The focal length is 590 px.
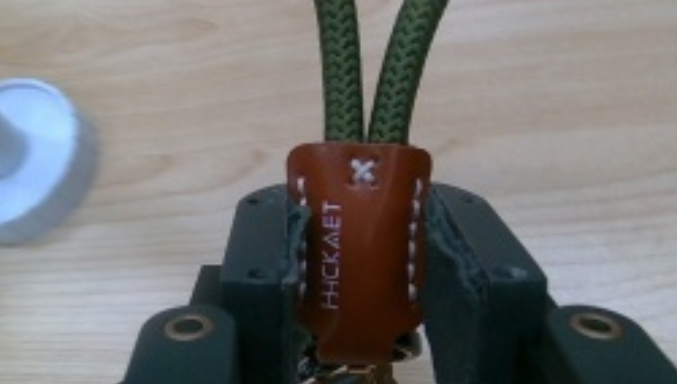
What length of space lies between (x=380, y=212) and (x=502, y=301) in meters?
0.023

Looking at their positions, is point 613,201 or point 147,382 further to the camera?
point 613,201

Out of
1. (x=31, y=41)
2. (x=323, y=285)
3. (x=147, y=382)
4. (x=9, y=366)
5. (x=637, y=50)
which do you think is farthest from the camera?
(x=31, y=41)

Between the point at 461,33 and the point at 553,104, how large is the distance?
4.2 cm

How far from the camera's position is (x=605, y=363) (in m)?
0.066

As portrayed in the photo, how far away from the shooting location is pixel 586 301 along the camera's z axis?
0.173 metres

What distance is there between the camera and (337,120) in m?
0.095

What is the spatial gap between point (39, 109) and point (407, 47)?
0.537 feet

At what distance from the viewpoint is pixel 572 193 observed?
0.611 feet

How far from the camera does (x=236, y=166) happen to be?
0.666ft

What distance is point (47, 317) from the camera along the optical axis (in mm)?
189

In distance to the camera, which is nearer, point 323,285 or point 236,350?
point 236,350

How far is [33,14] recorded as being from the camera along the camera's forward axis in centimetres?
24.3

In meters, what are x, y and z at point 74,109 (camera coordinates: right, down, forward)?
(-0.094, -0.030, 0.206)

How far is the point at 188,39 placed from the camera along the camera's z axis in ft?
0.748

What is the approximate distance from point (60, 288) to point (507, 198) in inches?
5.88

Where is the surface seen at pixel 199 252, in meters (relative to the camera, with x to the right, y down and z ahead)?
(-0.046, 0.020, 0.192)

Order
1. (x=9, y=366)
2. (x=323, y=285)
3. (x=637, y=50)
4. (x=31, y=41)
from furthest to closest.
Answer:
(x=31, y=41), (x=637, y=50), (x=9, y=366), (x=323, y=285)

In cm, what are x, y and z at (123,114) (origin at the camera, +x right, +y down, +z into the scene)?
(-8.1, -2.9, 21.7)

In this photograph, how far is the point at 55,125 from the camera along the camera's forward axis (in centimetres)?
20.3

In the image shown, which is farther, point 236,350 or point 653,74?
point 653,74
